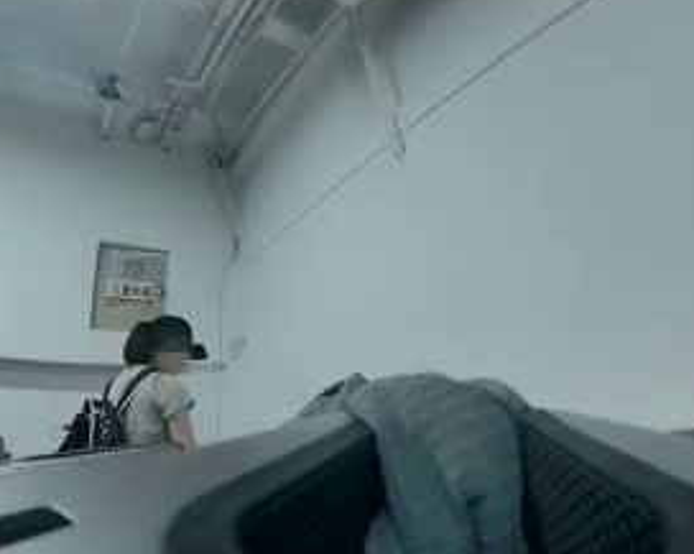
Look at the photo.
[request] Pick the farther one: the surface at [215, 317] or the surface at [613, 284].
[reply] the surface at [215, 317]
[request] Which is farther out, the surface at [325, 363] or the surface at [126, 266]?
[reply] the surface at [126, 266]
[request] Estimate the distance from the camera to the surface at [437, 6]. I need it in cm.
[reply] 144 cm
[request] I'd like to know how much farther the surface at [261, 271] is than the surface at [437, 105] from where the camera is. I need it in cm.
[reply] 114 cm
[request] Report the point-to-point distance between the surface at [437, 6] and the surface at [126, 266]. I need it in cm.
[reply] 243 cm
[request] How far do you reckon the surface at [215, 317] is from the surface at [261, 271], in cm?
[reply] 57 cm
